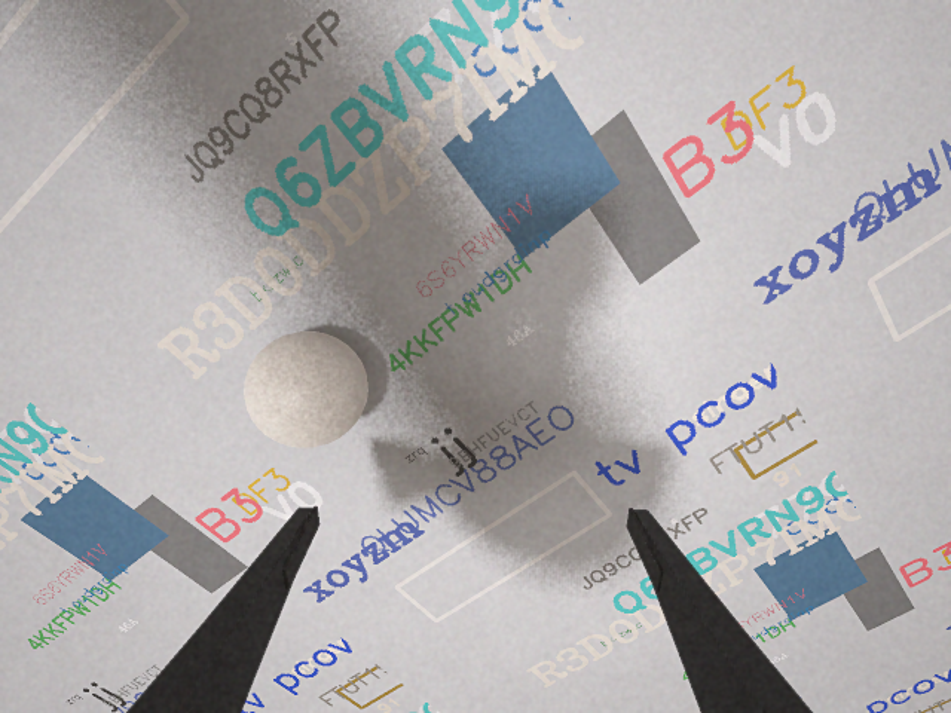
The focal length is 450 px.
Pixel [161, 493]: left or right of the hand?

Left

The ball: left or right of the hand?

Left

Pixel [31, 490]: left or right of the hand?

Left

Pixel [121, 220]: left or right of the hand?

Left

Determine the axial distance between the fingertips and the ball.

1.7 centimetres

